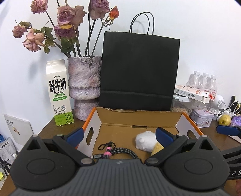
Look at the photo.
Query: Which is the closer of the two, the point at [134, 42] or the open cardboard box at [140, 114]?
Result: point at [134, 42]
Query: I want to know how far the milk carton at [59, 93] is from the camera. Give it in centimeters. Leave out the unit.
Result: 33.8
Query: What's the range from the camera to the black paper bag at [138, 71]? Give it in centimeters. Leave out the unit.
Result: 34.9
